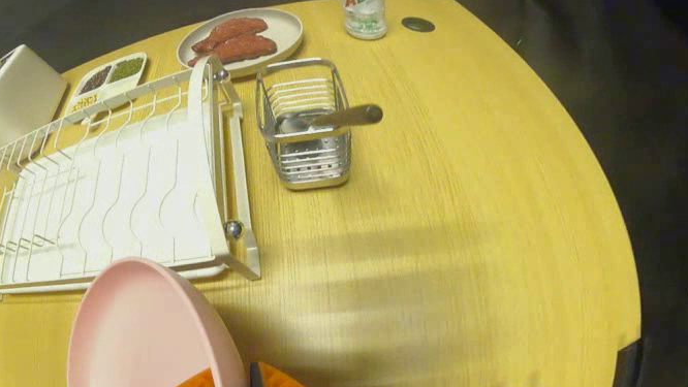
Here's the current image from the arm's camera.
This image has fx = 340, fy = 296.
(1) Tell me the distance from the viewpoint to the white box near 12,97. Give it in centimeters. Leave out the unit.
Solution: 34.1
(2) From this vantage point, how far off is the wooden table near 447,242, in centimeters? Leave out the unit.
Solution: 28.8
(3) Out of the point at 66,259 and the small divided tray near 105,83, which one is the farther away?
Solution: small divided tray near 105,83
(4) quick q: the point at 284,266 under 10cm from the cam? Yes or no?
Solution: No.
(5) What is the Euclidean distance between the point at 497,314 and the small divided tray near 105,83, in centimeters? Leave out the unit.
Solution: 67.2
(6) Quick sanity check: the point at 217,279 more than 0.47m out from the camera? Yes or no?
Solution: No.
